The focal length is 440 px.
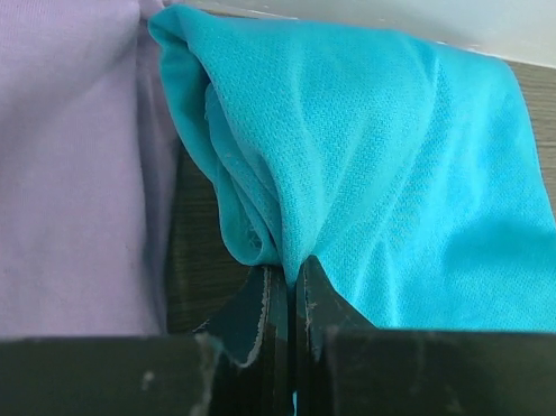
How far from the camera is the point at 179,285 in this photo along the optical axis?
18.4 centimetres

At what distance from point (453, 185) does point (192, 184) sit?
0.116m

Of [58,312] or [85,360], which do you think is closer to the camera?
[85,360]

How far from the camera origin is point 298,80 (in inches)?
5.45

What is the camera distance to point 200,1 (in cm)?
20.8

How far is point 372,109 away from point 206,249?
3.58 inches

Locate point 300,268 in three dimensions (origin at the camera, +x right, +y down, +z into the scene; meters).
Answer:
(0.006, 0.017, 0.122)

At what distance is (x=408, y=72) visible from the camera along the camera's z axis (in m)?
0.167

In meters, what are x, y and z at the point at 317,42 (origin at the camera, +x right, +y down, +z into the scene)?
(0.014, -0.058, 0.153)

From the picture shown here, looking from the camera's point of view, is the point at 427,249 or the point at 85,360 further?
the point at 427,249

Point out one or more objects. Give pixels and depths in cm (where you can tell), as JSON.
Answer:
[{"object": "teal shirt", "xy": [412, 150]}, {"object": "lavender shirt", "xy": [40, 150], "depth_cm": 14.3}]

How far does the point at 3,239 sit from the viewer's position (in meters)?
0.137

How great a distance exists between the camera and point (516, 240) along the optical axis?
207mm

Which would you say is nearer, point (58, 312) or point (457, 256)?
point (58, 312)

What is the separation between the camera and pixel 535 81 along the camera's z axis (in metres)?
0.296

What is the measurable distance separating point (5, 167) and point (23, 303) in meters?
0.042

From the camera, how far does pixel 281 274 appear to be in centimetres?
11.7

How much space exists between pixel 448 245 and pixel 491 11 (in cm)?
13.6
